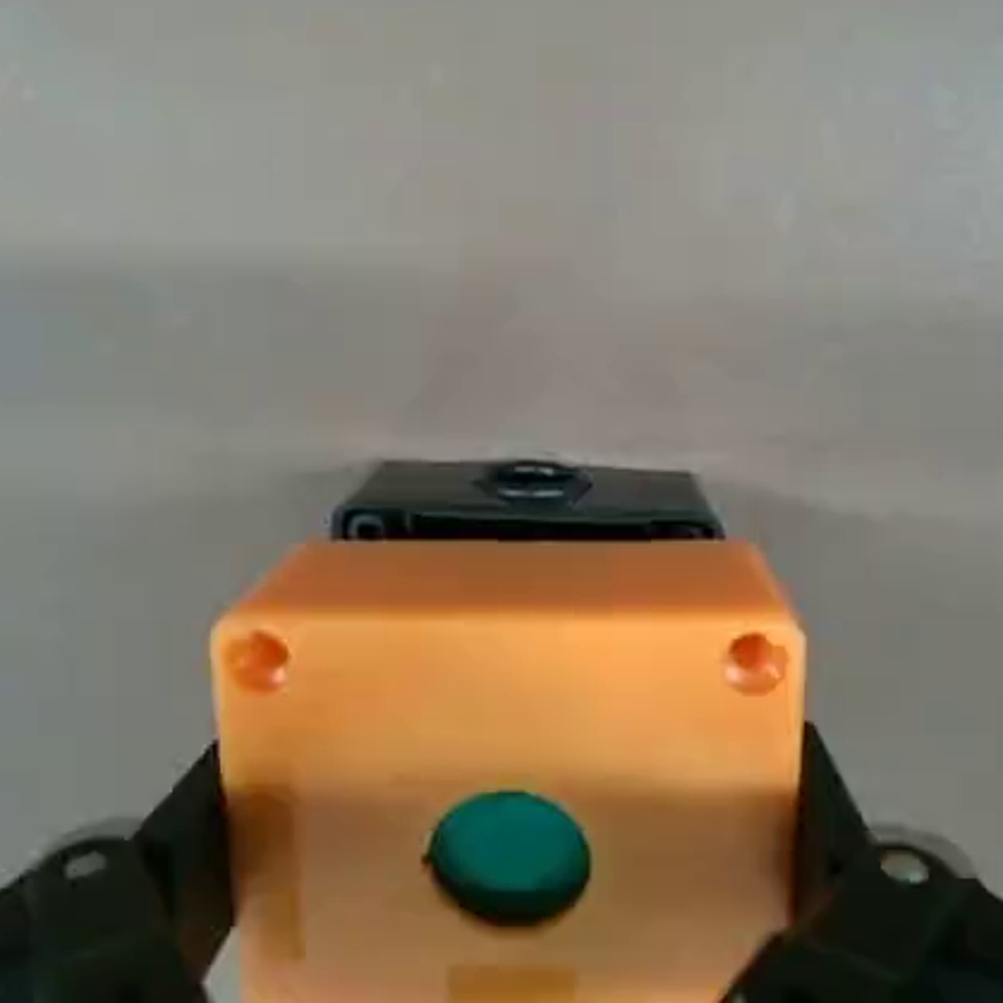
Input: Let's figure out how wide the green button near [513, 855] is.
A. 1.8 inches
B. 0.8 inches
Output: B
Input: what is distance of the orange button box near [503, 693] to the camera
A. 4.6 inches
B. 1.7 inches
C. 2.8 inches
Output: A
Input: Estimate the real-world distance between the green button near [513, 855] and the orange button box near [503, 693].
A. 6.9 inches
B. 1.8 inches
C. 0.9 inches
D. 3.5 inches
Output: C
